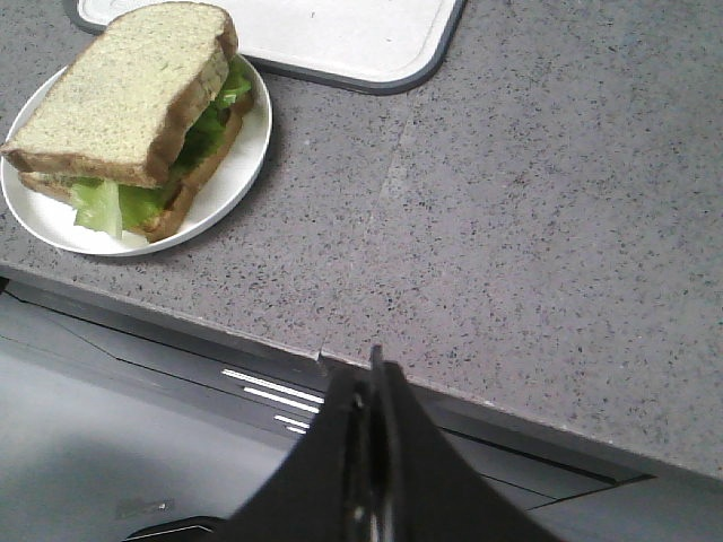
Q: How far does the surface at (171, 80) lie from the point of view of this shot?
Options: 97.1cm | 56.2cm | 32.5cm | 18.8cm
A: 32.5cm
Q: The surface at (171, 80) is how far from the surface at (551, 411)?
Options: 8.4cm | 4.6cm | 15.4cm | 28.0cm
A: 28.0cm
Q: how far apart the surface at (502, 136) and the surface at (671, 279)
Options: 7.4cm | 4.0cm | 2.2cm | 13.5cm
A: 13.5cm
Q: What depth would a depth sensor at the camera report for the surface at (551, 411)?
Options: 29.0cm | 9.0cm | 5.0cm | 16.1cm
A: 29.0cm
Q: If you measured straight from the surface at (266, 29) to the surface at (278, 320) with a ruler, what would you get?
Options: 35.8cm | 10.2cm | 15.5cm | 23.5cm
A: 23.5cm
